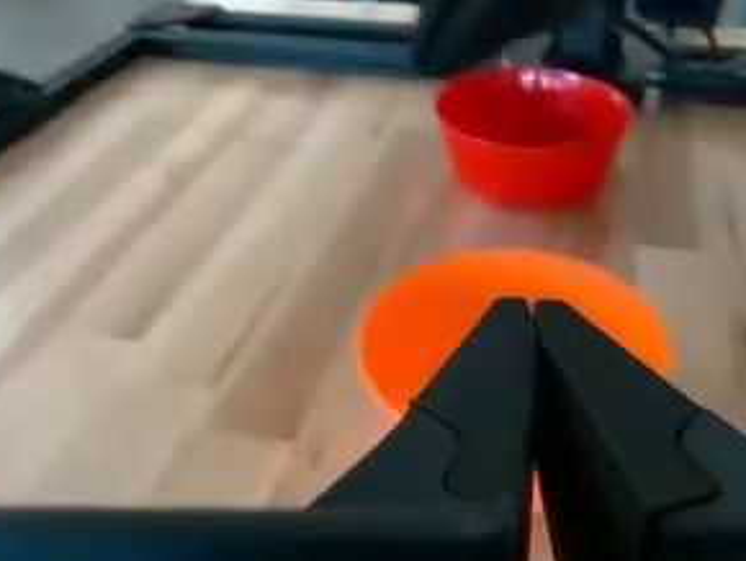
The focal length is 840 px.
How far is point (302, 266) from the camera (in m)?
0.445
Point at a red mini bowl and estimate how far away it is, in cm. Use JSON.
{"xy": [538, 119], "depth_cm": 55.2}
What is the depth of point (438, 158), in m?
0.553
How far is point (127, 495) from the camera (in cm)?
31.5
